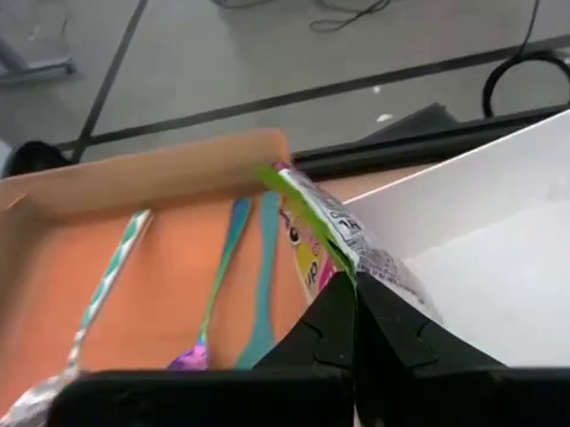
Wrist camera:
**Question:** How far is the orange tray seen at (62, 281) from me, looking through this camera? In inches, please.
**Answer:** Roughly 13.5 in.

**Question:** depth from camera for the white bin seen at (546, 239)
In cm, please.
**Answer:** 23.3 cm or so.

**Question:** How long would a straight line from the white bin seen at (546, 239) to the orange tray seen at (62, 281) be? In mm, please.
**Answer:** Straight line: 378 mm.

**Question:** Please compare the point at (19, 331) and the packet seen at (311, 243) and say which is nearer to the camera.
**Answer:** The packet seen at (311, 243), I think.

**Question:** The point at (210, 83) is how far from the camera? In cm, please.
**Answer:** Around 198.7 cm.

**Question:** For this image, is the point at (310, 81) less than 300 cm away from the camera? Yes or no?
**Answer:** Yes

